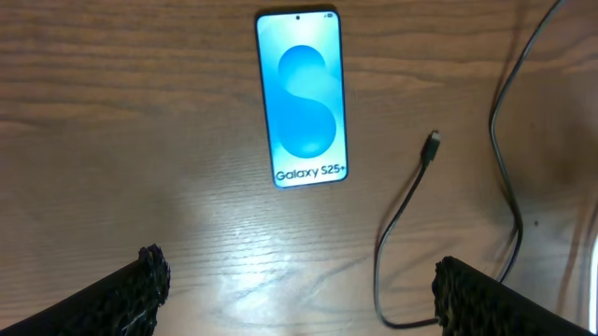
1. Q: in the tool frame, how should the end effector translate to align with the phone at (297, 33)? (in mm) No need to be exact.
3 mm to the left, 62 mm up
2. How much farther forward along the gripper's pointing direction is the phone than the fingertips? (in mm) No need to be exact.
214 mm
